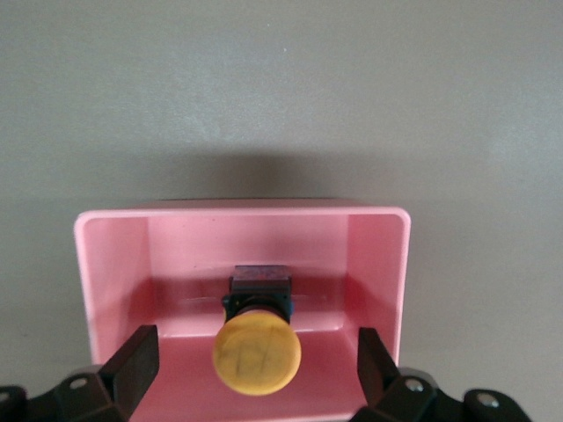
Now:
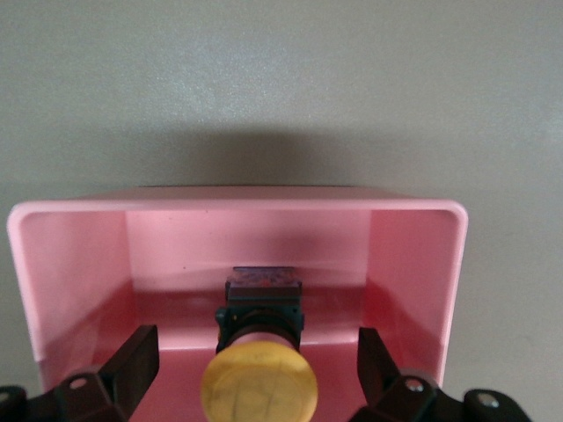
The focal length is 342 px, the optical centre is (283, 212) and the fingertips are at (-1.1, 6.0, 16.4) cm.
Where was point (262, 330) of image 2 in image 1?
[259, 308]
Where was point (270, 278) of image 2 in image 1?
[266, 273]
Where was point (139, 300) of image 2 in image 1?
[158, 293]
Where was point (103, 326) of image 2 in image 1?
[132, 311]
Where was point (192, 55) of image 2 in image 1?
[202, 96]
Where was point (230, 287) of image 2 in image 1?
[232, 280]
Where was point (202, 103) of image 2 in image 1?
[210, 133]
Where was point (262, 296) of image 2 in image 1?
[259, 286]
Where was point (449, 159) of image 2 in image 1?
[411, 175]
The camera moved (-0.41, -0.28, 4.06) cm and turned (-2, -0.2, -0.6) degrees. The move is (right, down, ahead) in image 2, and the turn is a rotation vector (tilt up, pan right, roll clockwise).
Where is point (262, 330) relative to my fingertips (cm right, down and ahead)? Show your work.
Same point in image 1: (259, 308)
Lens distortion: small
With the camera's turn undone = (259, 308) rotated by (2, 0.2, 0.6) degrees = (259, 295)
Disparity in y = 295 - 330 = -35 px
Pixels from centre = 295 - 212 = 83 px
Depth = (focal length * move down - pixels from centre * move ahead) / disparity = (342 * (-0.28) - 83 * 4.06) / (-35) = (-95.76 - 336.98) / (-35) = -432.74 / (-35) = 12.4 cm
Right of the camera = (x - centre x) * depth / focal length = (262 - 283) * 12.4 / 342 = -0.8 cm
Down from the camera = (y - centre y) * depth / focal length = (330 - 212) * 12.4 / 342 = 4.3 cm
From the fingertips = (right, down, depth) - fingertips = (-0.8, 4.3, 12.4) - (-1.1, 6.0, 16.4) = (0.3, -1.7, -4.0) cm
Between the fingers? no
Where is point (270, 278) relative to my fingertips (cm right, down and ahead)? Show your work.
Same point in image 1: (266, 273)
Lens distortion: small
With the camera's turn undone = (266, 273) rotated by (2, 0.2, 0.6) degrees = (267, 261)
Disparity in y = 261 - 278 = -17 px
Pixels from centre = 261 - 212 = 49 px
Depth = (focal length * move down - pixels from centre * move ahead) / disparity = (342 * (-0.28) - 49 * 4.06) / (-17) = (-95.76 - 198.94) / (-17) = -294.7 / (-17) = 17.3 cm
Right of the camera = (x - centre x) * depth / focal length = (270 - 283) * 17.3 / 342 = -0.7 cm
Down from the camera = (y - centre y) * depth / focal length = (278 - 212) * 17.3 / 342 = 3.3 cm
From the fingertips = (right, down, depth) - fingertips = (-0.7, 3.3, 17.3) - (-1.1, 6.0, 16.4) = (0.4, -2.7, 0.9) cm
Between the fingers? no
